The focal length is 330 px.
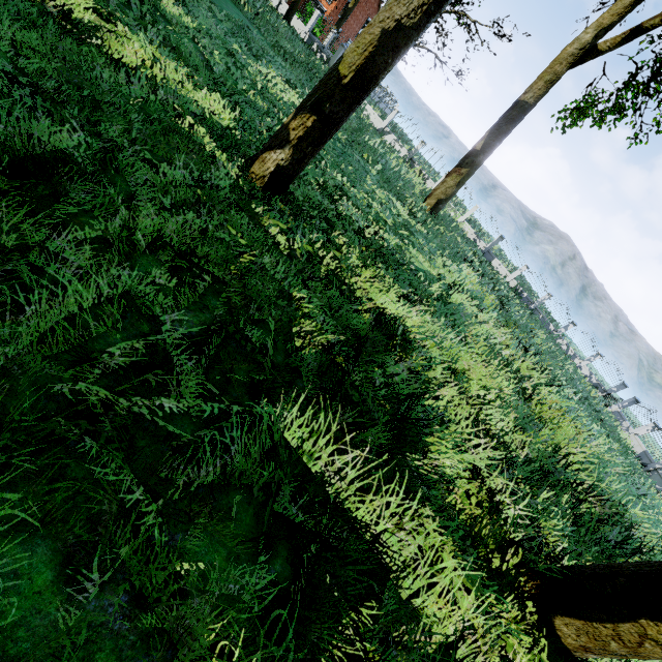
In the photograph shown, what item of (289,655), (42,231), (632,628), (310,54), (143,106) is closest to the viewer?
(289,655)

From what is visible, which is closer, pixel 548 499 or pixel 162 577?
pixel 162 577

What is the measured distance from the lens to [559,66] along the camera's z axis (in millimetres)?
15250

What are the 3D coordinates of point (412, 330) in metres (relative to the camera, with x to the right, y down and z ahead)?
(1.73, -0.01, 7.05)

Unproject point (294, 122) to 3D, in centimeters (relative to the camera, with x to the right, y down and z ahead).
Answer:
(-64, -364, 578)

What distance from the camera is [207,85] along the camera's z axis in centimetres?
741

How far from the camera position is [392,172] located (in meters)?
18.3

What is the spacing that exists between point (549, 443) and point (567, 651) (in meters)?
5.56

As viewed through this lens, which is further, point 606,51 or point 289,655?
point 606,51

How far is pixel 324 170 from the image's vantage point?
9852 millimetres

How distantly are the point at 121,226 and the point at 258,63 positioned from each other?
37.8ft

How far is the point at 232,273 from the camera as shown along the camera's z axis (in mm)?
4230

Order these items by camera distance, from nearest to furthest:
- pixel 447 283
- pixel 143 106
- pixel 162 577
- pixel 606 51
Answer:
1. pixel 162 577
2. pixel 143 106
3. pixel 447 283
4. pixel 606 51

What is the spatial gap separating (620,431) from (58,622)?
2801 centimetres

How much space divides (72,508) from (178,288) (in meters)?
2.20

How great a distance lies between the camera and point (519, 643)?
3986mm

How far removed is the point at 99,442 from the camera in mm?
2086

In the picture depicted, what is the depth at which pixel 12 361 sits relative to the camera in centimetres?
220

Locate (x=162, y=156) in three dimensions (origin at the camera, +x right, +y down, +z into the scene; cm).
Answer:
(-242, -251, 476)

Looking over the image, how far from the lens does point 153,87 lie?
18.5 feet

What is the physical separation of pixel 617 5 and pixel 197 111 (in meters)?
19.1

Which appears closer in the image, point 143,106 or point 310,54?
point 143,106

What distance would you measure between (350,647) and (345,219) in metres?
8.31
